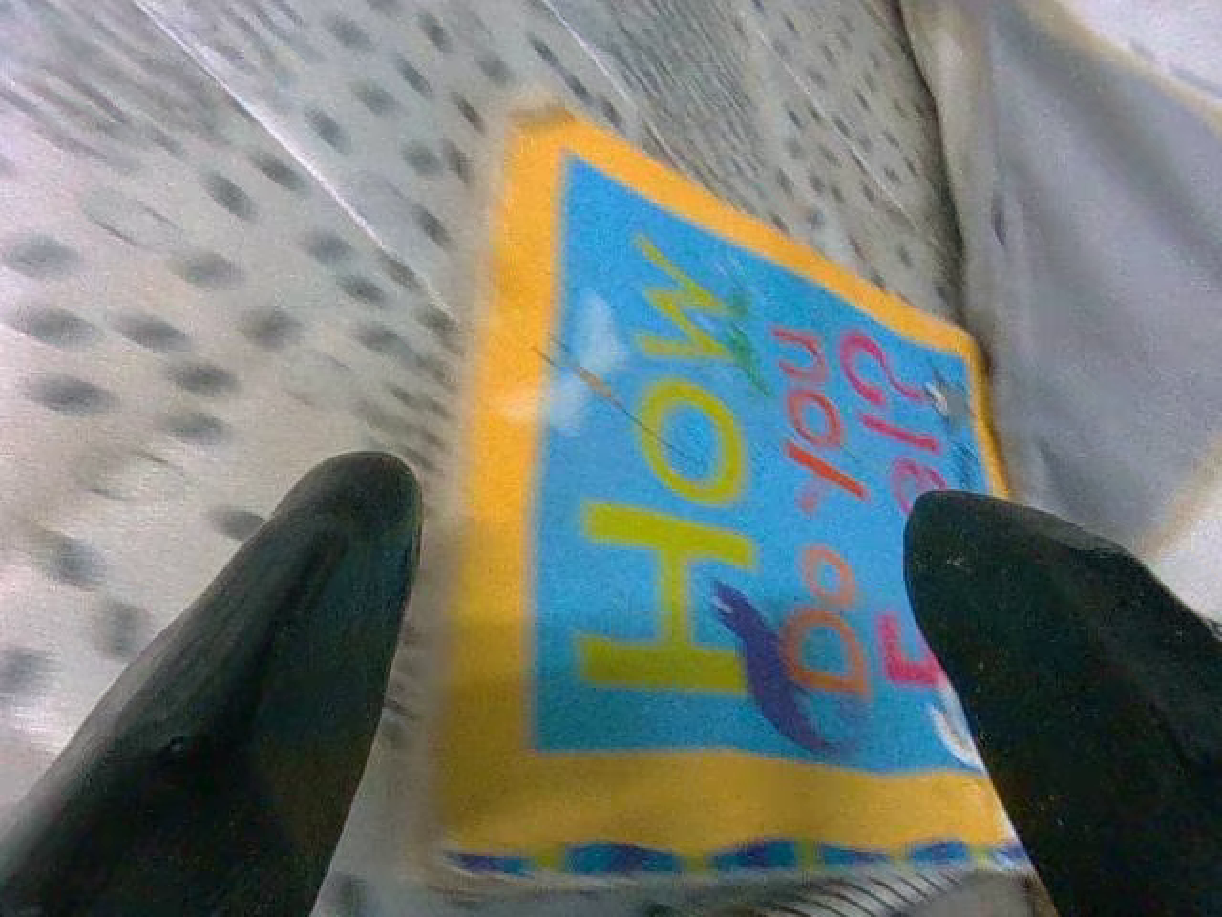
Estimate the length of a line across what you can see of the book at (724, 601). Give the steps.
Real span ≈ 15.0 cm
Opposite edges: (714, 199), (731, 869)
Span in pixels = sqrt((731 - 714)^2 + (869 - 199)^2) = 670 px
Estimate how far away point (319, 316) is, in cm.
13.4
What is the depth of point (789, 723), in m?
0.149
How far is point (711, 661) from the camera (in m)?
0.145
